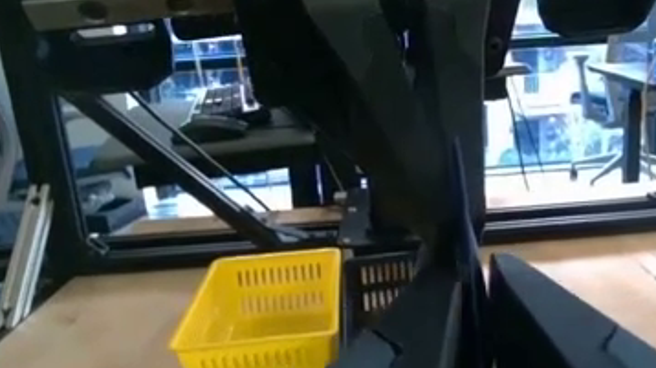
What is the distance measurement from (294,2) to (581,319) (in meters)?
0.10

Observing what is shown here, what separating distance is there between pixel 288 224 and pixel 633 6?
0.60m

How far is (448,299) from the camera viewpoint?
0.08 m

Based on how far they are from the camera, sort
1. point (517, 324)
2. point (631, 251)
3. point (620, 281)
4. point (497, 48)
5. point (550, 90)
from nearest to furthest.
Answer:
point (517, 324), point (497, 48), point (620, 281), point (631, 251), point (550, 90)

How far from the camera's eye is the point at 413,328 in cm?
7.3

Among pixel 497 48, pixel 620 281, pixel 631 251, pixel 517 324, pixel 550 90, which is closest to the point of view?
pixel 517 324

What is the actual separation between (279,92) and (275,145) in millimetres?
845

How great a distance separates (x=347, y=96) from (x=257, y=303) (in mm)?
443

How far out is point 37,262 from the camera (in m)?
0.65

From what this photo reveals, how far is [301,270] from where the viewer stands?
548 mm

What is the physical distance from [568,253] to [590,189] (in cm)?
19.4

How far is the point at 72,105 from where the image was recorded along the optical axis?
0.65 meters

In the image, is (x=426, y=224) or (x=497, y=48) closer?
(x=426, y=224)

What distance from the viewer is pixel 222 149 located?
1.00 m

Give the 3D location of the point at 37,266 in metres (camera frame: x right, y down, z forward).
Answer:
(-0.287, 0.083, 0.651)

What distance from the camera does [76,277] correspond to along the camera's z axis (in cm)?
70.1

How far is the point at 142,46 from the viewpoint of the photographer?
17.9 cm

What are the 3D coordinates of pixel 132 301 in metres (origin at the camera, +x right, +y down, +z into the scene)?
(-0.188, 0.116, 0.626)

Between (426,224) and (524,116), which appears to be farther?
(524,116)

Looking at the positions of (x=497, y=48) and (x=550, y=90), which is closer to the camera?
(x=497, y=48)

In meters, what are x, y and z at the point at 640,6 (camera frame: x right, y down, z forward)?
(0.102, -0.058, 0.179)

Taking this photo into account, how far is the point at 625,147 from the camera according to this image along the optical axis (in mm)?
2437

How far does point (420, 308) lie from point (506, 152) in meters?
3.48
